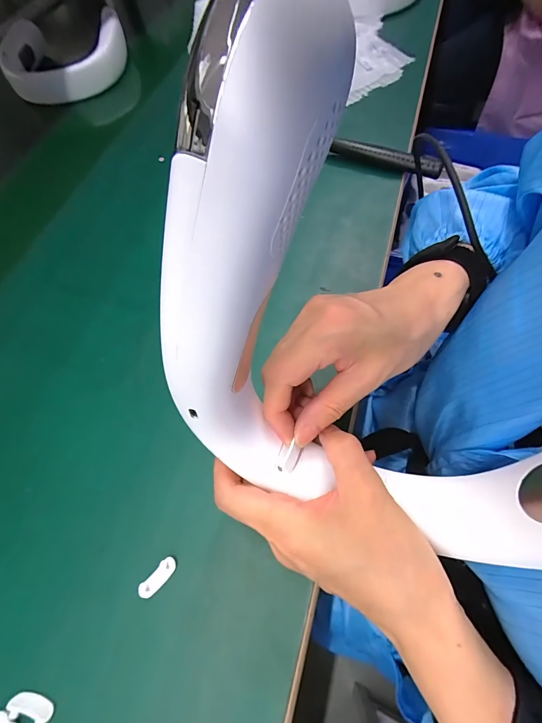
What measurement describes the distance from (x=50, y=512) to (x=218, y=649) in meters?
0.15

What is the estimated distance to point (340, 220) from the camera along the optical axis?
0.37 m

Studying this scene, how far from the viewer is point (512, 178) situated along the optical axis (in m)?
0.25

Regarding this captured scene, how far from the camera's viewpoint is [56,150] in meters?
0.60

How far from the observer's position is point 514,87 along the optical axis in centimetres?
95.3

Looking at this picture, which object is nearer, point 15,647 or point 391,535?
point 391,535

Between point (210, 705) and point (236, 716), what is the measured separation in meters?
0.02

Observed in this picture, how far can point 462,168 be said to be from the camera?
103.5 cm

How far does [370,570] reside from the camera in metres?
0.16

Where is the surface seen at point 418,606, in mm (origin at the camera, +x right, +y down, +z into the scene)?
(66, 109, 154)

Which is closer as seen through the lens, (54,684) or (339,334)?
(339,334)

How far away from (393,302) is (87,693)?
29.8 cm

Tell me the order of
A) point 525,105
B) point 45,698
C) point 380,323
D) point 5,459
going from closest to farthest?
point 380,323 < point 45,698 < point 5,459 < point 525,105

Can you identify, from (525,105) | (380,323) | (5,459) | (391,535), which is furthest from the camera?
(525,105)

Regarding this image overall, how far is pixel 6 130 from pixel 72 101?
0.14 m

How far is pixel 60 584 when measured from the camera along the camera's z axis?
0.782 ft

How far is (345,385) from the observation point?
19.2 centimetres

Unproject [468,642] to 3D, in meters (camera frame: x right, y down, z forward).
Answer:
(0.086, 0.123, 0.151)

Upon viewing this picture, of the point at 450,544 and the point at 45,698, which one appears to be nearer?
the point at 450,544

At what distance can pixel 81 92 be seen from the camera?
0.52 meters

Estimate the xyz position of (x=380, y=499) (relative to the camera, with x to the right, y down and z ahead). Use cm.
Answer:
(5.5, 6.9, 17.2)

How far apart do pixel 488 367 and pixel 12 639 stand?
34.1 cm
